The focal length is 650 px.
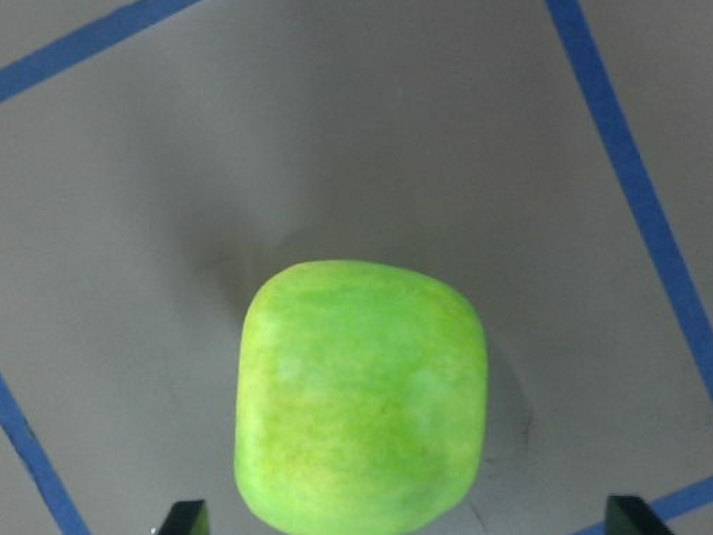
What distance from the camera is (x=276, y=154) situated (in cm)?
21.8

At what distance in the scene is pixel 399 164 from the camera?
218mm

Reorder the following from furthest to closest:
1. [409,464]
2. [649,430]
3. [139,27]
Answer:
[649,430] → [139,27] → [409,464]

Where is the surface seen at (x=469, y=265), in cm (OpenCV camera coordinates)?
(3.9, -0.1, 22.4)

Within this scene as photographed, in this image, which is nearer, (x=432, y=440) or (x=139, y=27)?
(x=432, y=440)

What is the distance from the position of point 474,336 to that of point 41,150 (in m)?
0.15

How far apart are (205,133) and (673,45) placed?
0.511ft

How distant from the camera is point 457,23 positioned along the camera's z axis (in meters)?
0.21

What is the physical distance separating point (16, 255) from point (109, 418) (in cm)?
6.5

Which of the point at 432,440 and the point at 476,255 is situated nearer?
the point at 432,440

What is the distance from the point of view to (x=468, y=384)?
0.585 ft

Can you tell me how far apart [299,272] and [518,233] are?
0.263ft

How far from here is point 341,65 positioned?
21.4 cm

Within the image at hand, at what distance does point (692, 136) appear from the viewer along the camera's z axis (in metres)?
0.22

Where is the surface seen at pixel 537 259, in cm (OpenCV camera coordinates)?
(6.2, -0.3, 22.3)

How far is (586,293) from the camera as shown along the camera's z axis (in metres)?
0.23

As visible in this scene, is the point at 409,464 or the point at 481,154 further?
the point at 481,154

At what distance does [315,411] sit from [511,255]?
0.09 m

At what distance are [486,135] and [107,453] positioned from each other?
17.4cm

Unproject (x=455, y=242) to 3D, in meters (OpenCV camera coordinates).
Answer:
(0.034, -0.008, 0.222)

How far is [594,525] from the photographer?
239 millimetres

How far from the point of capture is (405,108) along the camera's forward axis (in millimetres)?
216

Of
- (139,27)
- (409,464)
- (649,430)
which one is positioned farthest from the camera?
(649,430)
